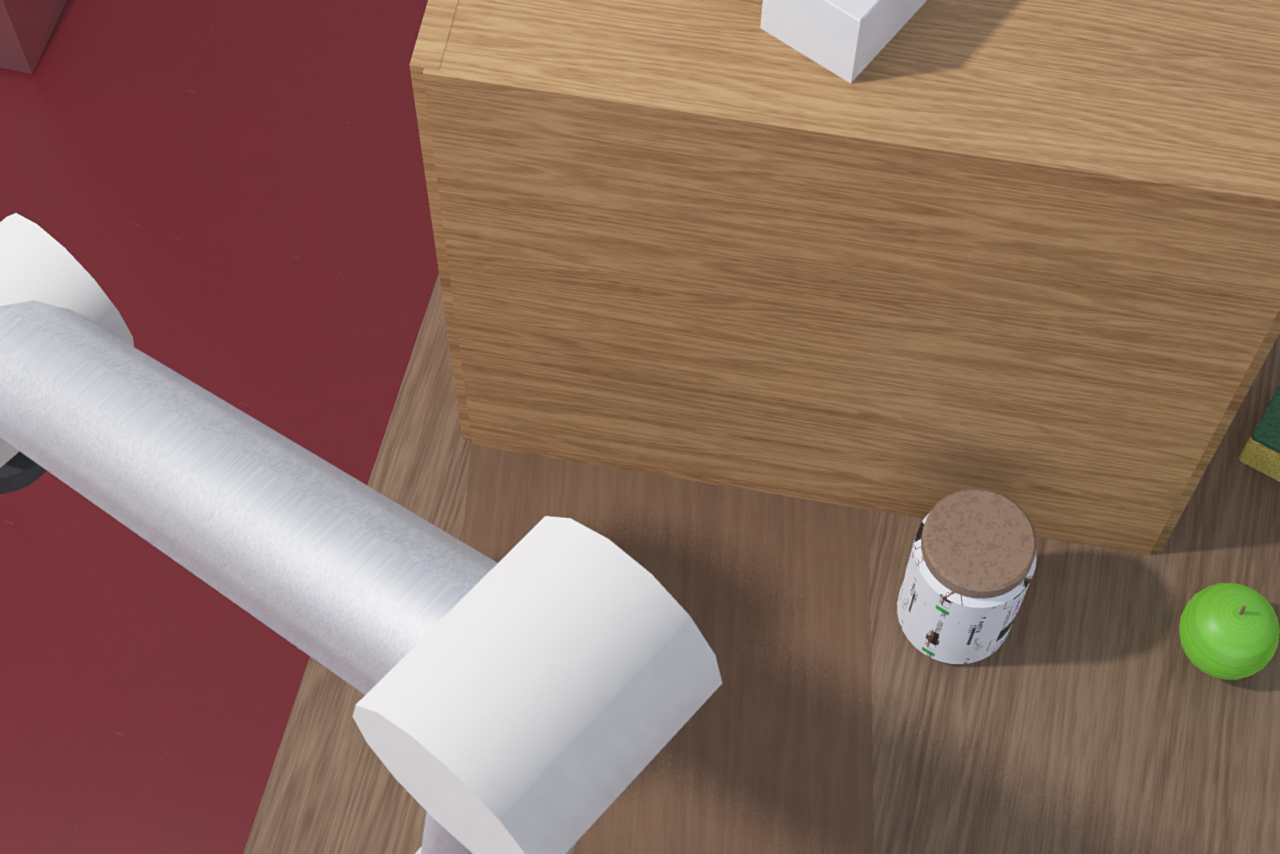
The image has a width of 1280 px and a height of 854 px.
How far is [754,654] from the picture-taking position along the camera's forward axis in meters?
1.404

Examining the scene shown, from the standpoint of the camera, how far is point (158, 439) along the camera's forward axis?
2.853 ft

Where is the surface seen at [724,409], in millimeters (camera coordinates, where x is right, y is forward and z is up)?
(55, 1367, 11)

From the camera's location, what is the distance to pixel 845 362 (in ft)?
4.226

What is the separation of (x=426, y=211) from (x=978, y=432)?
1.197m

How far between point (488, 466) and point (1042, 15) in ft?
1.746

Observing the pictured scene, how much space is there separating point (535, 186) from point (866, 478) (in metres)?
0.360

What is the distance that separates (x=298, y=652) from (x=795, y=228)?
1127 mm

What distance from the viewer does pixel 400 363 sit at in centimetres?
231.4

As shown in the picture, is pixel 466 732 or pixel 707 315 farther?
pixel 707 315

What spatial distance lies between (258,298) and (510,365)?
1.049 m

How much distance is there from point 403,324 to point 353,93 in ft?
1.078

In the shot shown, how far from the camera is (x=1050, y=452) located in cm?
134.1

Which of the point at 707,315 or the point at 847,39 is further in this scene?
the point at 707,315

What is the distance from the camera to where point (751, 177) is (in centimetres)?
113.5

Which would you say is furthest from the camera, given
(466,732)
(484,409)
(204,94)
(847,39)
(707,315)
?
(204,94)

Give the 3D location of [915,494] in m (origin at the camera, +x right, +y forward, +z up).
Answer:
(0.187, 1.424, -0.046)

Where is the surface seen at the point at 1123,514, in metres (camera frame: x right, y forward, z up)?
(0.322, 1.396, -0.058)

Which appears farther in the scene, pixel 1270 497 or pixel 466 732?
pixel 1270 497

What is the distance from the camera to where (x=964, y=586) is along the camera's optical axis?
4.260 feet

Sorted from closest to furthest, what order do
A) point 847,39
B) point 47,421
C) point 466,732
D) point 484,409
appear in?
point 466,732 → point 47,421 → point 847,39 → point 484,409

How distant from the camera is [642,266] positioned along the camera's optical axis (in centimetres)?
123.3

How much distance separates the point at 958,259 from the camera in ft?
3.835
